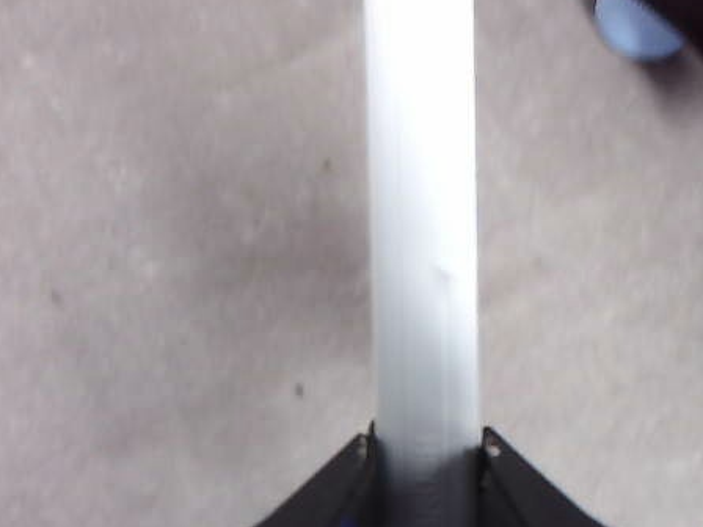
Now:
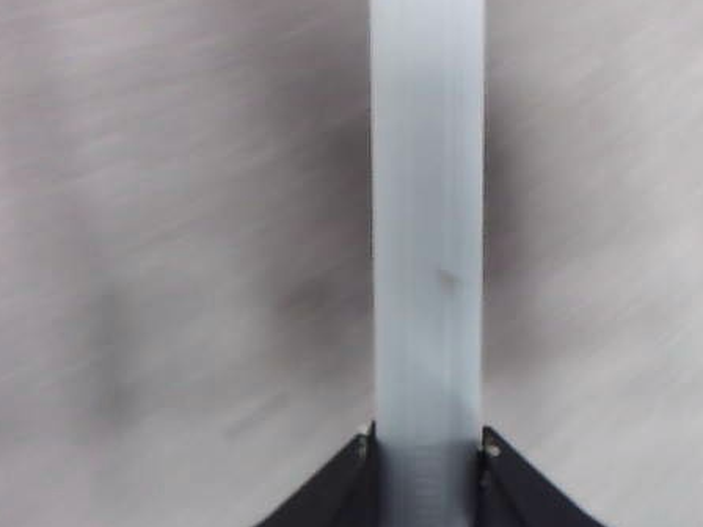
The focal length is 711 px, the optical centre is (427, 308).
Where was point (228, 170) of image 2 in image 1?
[233, 243]
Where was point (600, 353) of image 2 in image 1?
[506, 303]
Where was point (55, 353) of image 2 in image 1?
[146, 387]
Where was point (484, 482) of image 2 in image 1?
on the gripper
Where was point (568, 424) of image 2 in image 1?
[498, 352]
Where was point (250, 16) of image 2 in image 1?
[223, 142]
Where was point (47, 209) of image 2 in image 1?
[117, 295]
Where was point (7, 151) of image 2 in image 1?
[79, 264]
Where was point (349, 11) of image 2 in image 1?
[288, 125]
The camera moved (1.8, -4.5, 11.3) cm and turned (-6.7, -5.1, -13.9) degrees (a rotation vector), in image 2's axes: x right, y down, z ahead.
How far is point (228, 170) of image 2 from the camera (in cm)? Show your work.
In image 1: (233, 243)
Lens distortion: small
Without the rotation = (233, 243) rotated by (6.7, 5.1, 13.9) degrees = (327, 123)
Shift in x = 327 - 228 = 99 px
Pixels from centre = 327 - 427 = -100 px
Depth = (focal length * move right - pixels from centre * move ahead) / shift = (711 * 1.8 - (-100) * 11.3) / 99 = (1279.8 - (-1130)) / 99 = 2409.8 / 99 = 24.3 cm
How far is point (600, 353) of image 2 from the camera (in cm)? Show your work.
In image 1: (506, 303)
Lens distortion: small
Without the rotation = (506, 303) rotated by (6.7, 5.1, 13.9) degrees = (580, 247)
Shift in y = 247 - 353 = -106 px
Pixels from centre = 247 - 308 = -61 px
Depth = (focal length * move down - pixels from centre * move ahead) / shift = (711 * (-4.5) - (-61) * 11.3) / (-106) = (-3199.5 - (-689.3)) / (-106) = -2510.2 / (-106) = 23.7 cm
